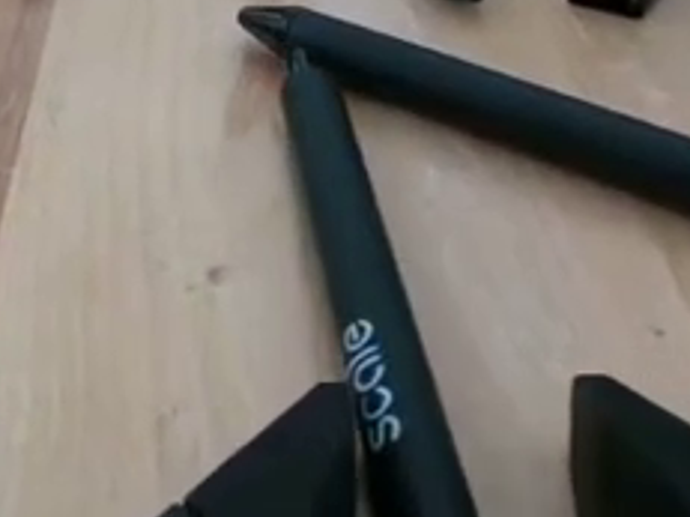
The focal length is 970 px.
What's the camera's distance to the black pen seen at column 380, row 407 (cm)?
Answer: 10.1 cm
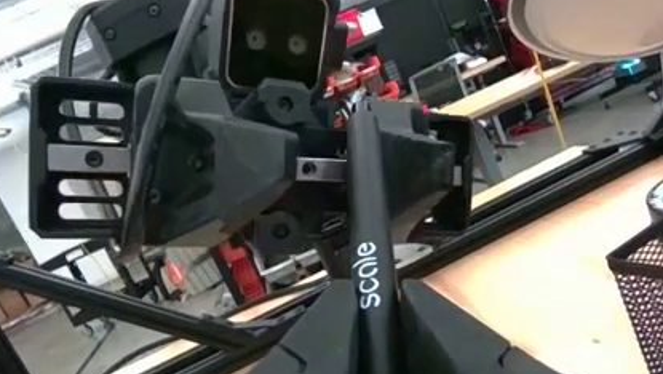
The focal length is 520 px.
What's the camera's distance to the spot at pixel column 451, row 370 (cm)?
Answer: 6.9 cm
